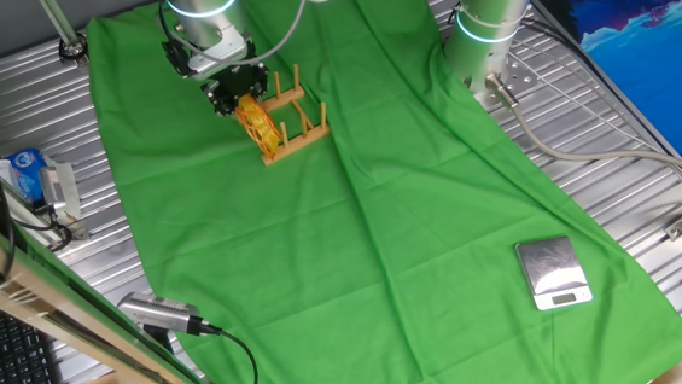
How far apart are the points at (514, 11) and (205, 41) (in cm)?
56.8
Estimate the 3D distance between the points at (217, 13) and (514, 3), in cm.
54.1
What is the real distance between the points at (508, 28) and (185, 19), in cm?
61.4
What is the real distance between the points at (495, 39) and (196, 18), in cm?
58.9
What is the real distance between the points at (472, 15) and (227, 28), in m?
0.49
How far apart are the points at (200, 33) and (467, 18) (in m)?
0.53
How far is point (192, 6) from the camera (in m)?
0.72
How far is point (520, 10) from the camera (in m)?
1.03
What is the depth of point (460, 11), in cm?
107.9
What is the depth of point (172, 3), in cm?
73.1
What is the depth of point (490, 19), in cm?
103.1
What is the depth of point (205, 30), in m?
0.77
